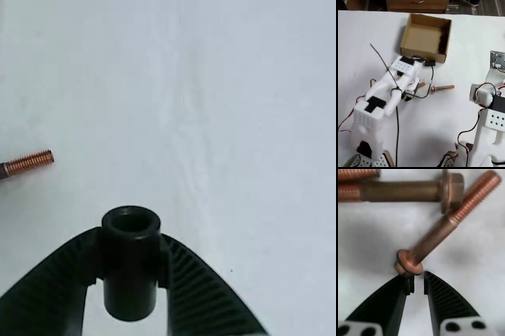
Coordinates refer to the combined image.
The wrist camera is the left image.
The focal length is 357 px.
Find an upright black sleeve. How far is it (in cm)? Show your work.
Position in the image: (132, 271)
Endpoints: (131, 205), (133, 321)
Size in pixels = √((133 - 131)² + (321 - 205)²) = 116 px
Actual size ≈ 4.3 cm
Depth = focal length · actual size / size in pixels = 357 · 4.3 / 116 = 13.2 cm
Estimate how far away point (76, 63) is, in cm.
23.8
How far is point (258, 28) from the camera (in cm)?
24.3
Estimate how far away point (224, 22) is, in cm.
24.3
